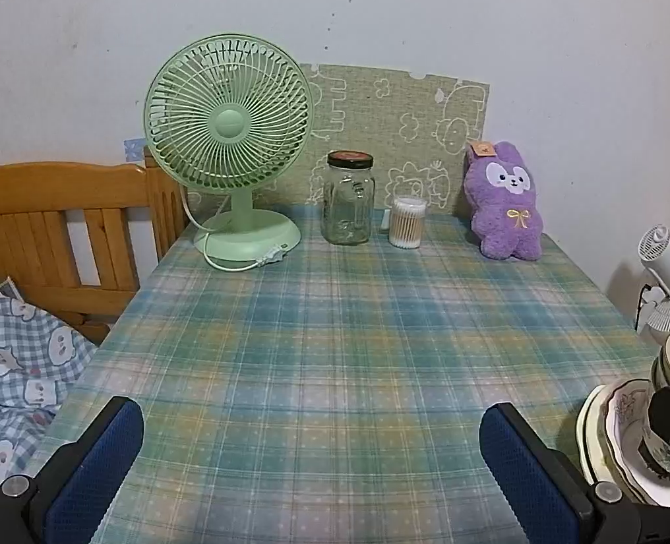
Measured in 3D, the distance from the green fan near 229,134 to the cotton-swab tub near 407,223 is 31.6 cm.
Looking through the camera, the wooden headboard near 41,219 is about 72.1 cm away.
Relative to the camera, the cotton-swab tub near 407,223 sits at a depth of 64.0 cm.
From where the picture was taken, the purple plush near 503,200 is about 63.7 cm away.
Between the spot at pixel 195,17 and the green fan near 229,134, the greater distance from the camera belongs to the spot at pixel 195,17.
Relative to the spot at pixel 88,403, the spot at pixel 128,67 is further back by 29.4 cm.
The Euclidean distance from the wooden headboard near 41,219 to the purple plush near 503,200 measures 93.3 cm.
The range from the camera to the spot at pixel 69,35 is 56.2 cm.
